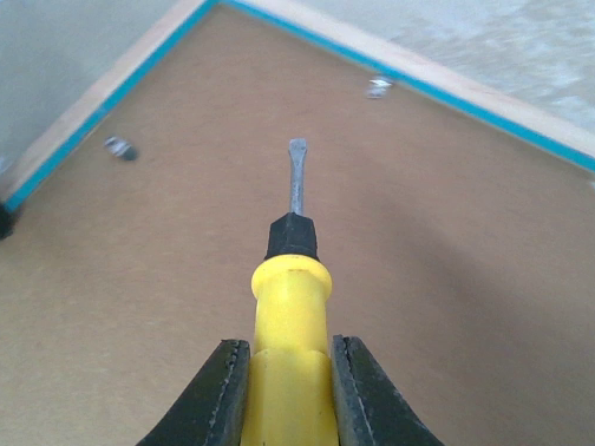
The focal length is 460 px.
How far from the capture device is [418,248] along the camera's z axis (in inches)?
8.48

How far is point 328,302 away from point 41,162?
0.561ft

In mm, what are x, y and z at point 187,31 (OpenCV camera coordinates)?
(-68, -118, 279)

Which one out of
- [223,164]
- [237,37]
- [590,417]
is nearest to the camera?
[590,417]

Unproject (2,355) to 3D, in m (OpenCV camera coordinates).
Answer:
(-0.131, 0.059, 0.203)

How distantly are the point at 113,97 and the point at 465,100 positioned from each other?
19.7cm

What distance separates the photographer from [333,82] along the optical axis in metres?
0.254

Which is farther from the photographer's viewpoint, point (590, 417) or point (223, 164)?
point (223, 164)

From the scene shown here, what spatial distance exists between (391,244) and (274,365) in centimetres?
13.8

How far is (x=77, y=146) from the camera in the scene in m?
0.248

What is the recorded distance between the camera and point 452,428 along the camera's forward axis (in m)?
0.186

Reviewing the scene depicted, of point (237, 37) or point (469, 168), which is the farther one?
point (237, 37)

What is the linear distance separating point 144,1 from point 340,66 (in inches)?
5.54

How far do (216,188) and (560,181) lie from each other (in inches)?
6.65

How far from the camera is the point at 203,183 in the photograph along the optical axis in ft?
0.761

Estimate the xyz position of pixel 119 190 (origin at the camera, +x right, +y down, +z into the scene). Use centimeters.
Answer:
(-9.1, -1.7, 23.3)

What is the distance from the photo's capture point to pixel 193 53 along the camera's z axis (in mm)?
270

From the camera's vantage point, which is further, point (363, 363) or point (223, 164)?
point (223, 164)

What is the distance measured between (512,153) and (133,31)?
0.767 ft

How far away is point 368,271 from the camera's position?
8.35 inches

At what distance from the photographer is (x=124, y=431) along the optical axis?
7.45 inches

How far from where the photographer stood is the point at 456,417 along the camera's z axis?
0.617 ft

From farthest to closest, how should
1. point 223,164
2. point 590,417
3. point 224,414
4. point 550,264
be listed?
point 223,164 > point 550,264 > point 590,417 > point 224,414
